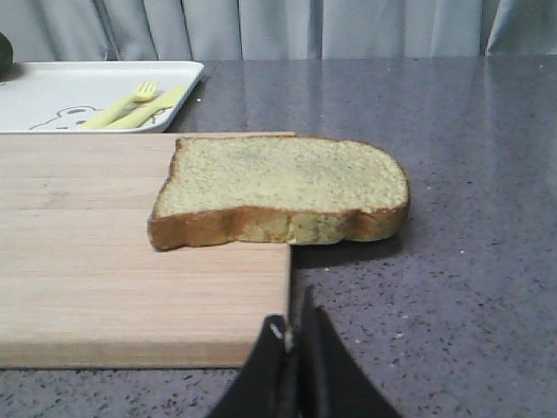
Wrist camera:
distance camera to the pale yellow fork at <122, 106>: 50 centimetres
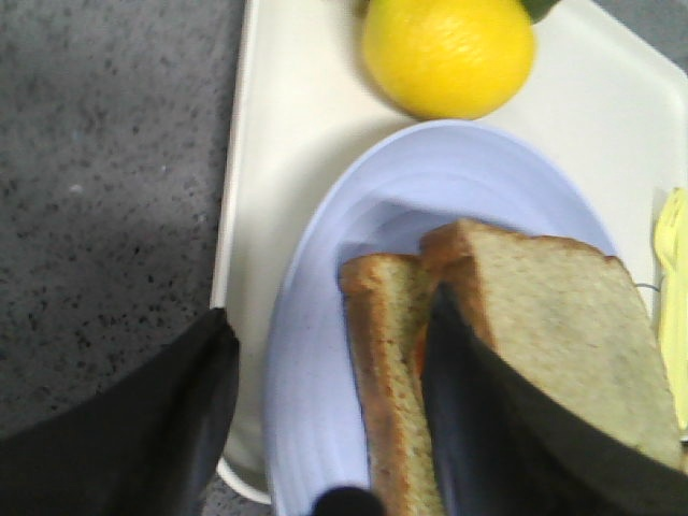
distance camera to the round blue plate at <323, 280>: 20 centimetres
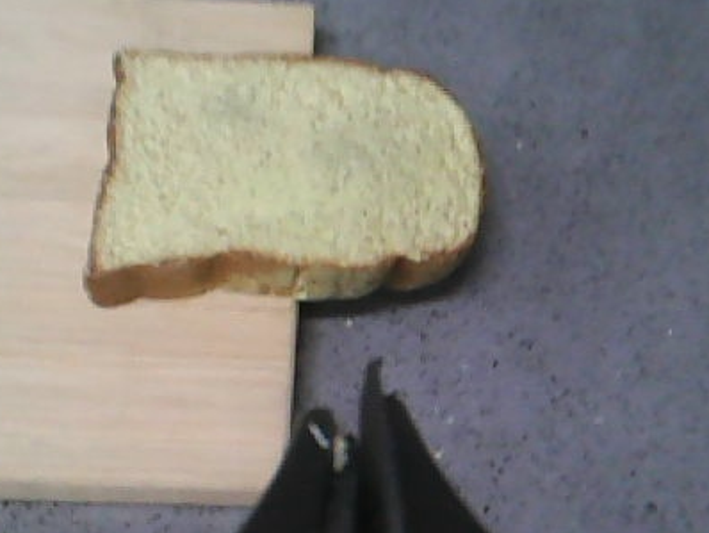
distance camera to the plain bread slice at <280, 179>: 32 centimetres
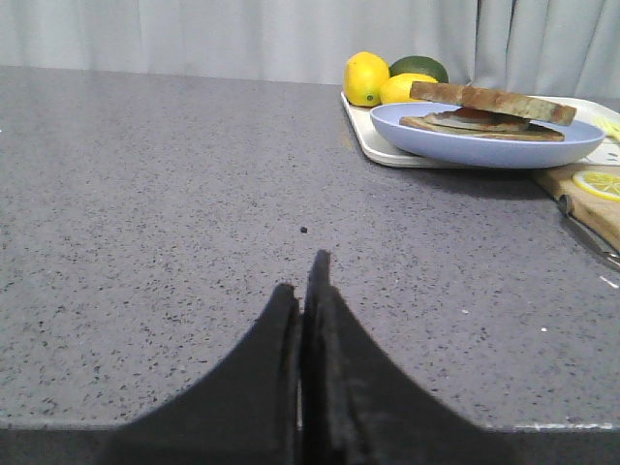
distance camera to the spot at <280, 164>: 47 centimetres
